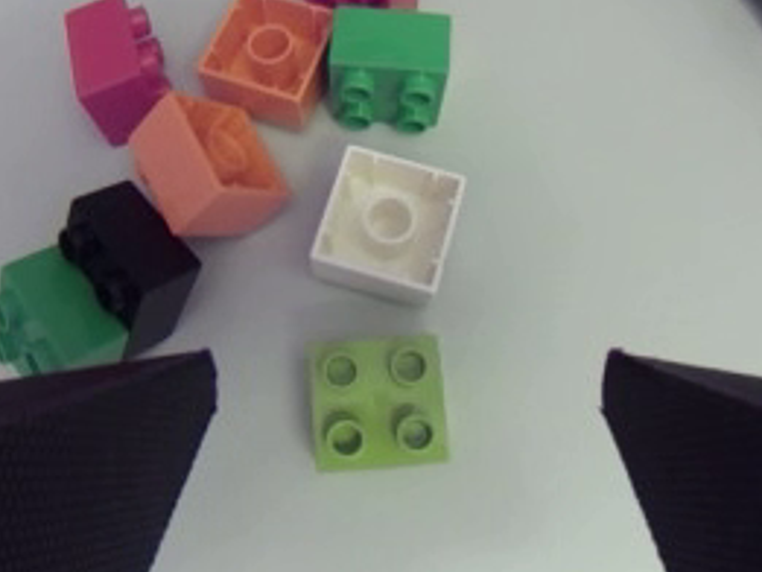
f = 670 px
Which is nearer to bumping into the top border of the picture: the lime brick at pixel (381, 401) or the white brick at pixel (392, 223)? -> the white brick
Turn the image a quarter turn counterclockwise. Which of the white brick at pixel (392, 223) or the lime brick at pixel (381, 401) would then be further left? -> the white brick
